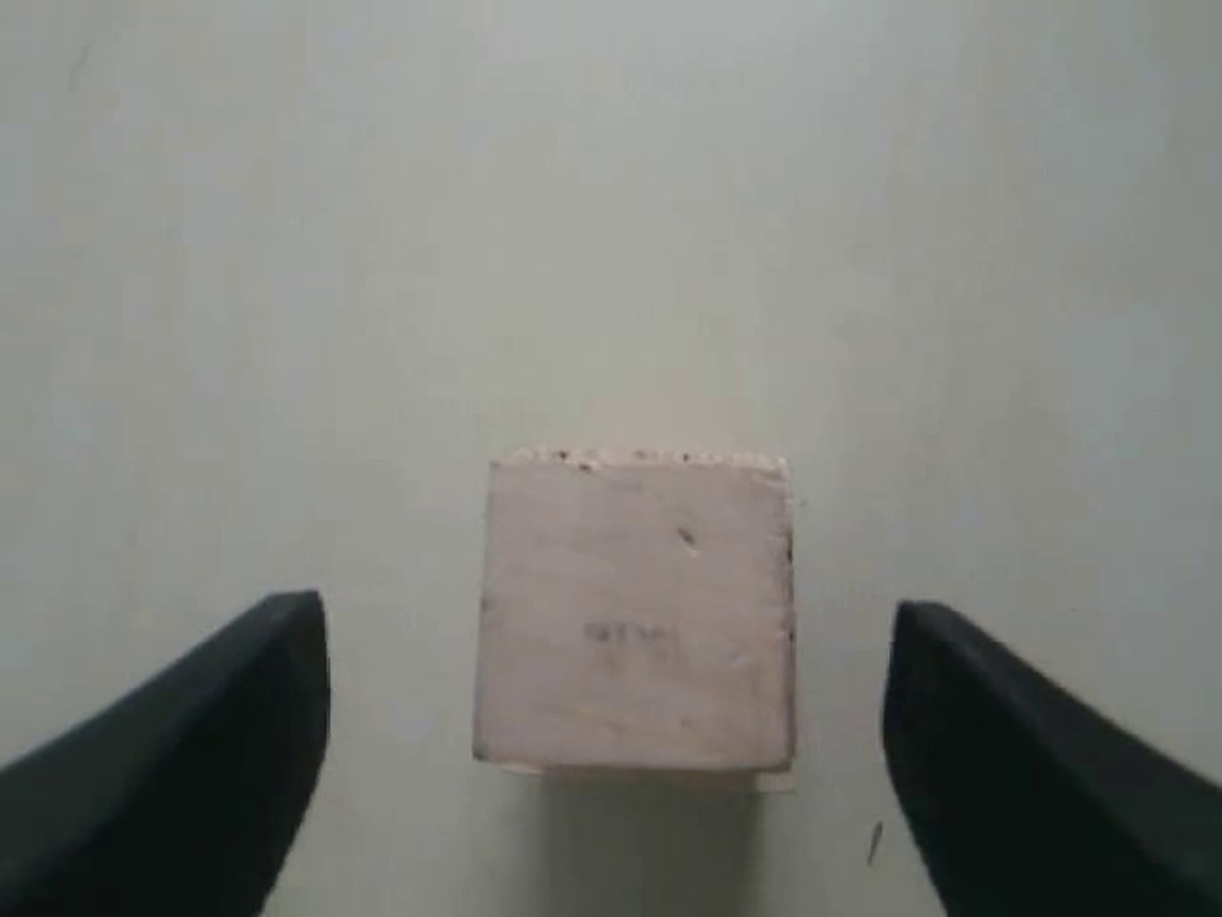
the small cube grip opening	41 millimetres.
